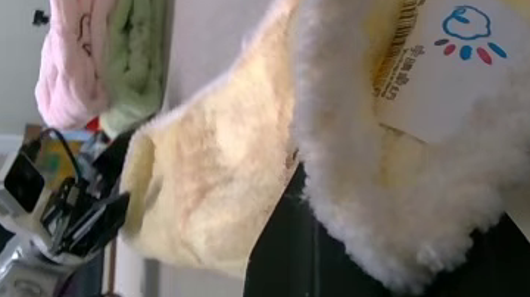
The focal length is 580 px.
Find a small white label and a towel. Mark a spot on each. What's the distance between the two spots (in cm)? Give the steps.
Small white label: pixel (458, 43), depth ≈ 8.1 cm
Towel: pixel (68, 91), depth ≈ 52.2 cm
Offset across the image ≈ 24.4 cm
Depth offset = 52.2 − 8.1 = 44.1 cm
Straight-line distance = √(offset across the image² + depth offset²) = √(24.4² + 44.1²) = 50.4 cm
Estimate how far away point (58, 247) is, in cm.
46.4
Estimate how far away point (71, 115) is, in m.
0.545
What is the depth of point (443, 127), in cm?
7.2
